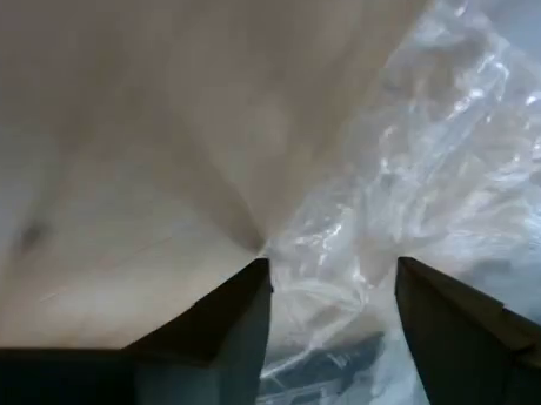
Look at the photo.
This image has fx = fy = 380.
### How far is it from the bag seen at [472, 194] over to the spot at [226, 220] in cm? Just the number.
7.9

### Give an estimate of the distance between the spot at [489, 256] and the spot at [246, 309]. (in cm) Just the number.
10.9

### So how far away from us is the bag seen at [472, 194] in this picture in cm? Just the number.
12.0

### What's the distance to the spot at [325, 20] from the camera position in cm? Just the number.
6.5

### Depth of the spot at [320, 241] from the viewer in cm? Just the number.
11.8

### Please report the distance between the lens and the spot at [246, 309]. (in cm) Just the number.
7.5

